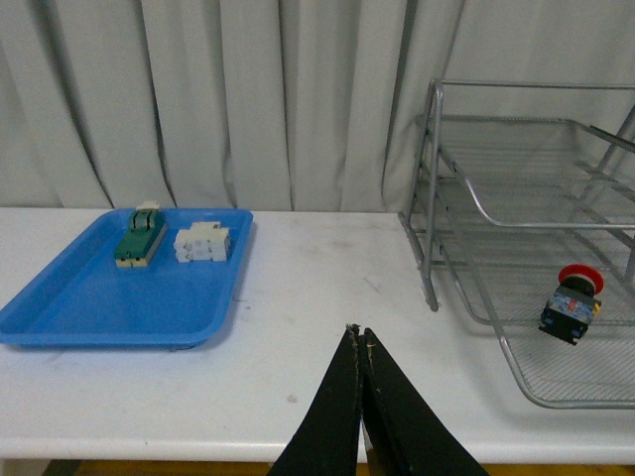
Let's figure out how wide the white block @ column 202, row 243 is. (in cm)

8.1 centimeters

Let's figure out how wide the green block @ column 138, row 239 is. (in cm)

5.4 centimeters

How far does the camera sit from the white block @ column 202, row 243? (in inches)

23.5 inches

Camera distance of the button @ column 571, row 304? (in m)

0.342 meters

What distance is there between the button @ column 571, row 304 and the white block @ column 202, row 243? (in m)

0.472 meters

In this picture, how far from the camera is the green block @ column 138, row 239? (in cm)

60.9 centimeters

